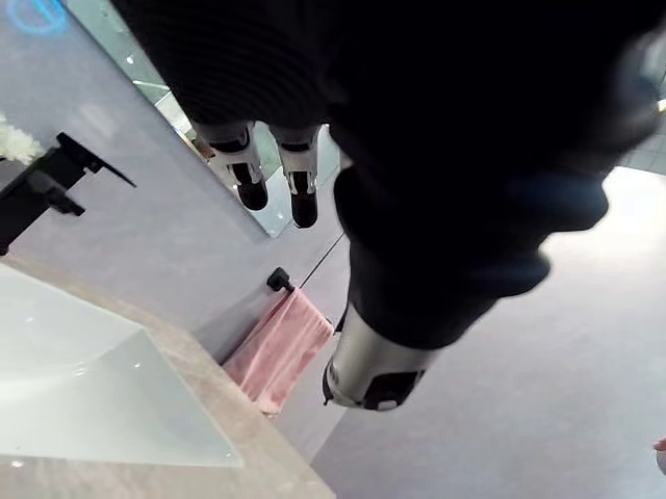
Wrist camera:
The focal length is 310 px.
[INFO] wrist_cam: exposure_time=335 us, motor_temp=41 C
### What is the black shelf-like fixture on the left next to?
It's on the wall next to the white sink.

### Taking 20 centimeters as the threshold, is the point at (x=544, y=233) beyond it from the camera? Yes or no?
No.

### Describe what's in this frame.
A robot hand with black and silver fingers reaches across a bathroom scene with a sink, a mirror and a hanging towel.

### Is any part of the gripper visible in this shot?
Yes, its fingers are in view.

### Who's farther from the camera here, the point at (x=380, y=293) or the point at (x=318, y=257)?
The point at (x=318, y=257).

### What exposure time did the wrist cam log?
The logged exposure time is 335 us.

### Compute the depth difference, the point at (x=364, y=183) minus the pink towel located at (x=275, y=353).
Approx. -82.4 centimeters.

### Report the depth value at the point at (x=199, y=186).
Approx. 63.0 centimeters.

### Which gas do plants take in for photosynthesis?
Carbon dioxide

